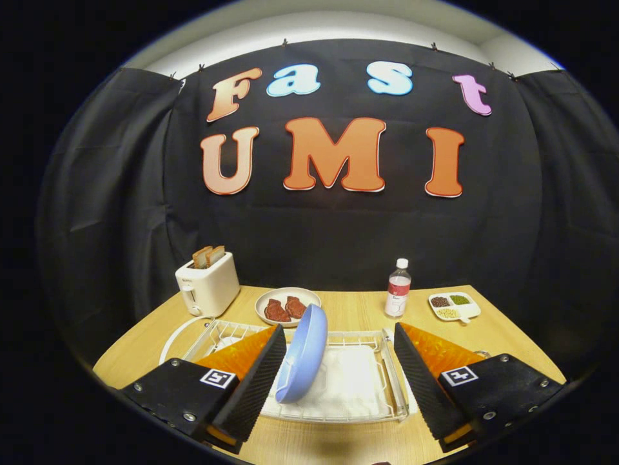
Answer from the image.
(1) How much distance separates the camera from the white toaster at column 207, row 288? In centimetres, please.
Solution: I'd say 50.3cm.
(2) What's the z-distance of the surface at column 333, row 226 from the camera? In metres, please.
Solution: Roughly 0.744m from the viewpoint.
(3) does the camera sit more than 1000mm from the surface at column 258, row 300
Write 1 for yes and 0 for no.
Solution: 0
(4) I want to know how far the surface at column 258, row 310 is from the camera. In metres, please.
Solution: It's roughly 0.568m from the lens.
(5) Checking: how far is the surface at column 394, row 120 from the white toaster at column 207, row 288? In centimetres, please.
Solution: ~84.9cm
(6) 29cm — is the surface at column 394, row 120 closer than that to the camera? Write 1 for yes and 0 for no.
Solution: 0
